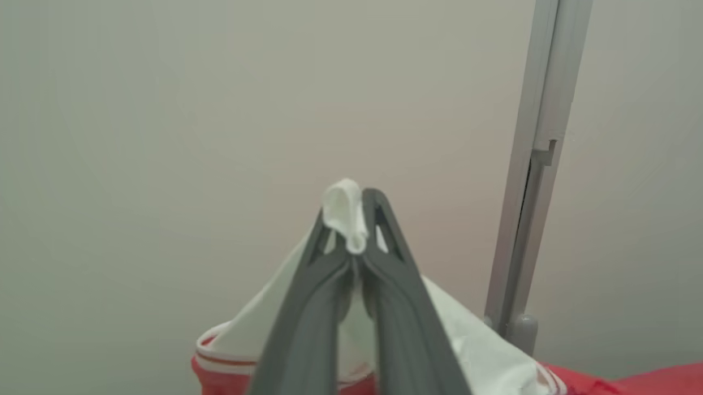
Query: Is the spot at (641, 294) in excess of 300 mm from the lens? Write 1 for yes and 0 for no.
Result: 1
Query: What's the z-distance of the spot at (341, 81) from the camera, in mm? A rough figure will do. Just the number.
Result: 448
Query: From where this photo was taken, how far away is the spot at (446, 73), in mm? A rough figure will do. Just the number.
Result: 454
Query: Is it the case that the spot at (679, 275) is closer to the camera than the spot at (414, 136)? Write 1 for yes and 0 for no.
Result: 0
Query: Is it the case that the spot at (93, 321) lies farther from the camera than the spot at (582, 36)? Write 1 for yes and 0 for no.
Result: 1
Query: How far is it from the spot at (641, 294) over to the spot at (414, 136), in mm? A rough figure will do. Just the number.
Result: 445
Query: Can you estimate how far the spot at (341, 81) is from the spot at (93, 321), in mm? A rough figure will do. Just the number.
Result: 440
